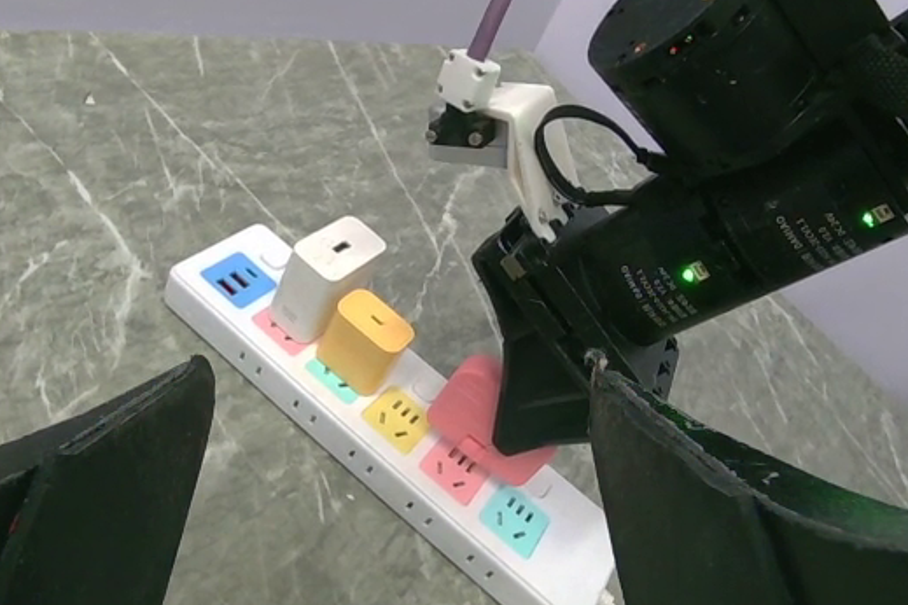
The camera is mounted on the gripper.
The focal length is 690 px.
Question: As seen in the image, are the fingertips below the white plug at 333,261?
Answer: Yes.

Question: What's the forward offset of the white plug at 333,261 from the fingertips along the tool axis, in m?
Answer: The white plug at 333,261 is 0.167 m ahead.

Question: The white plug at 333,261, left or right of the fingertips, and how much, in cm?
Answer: That's 4.6 cm to the left.

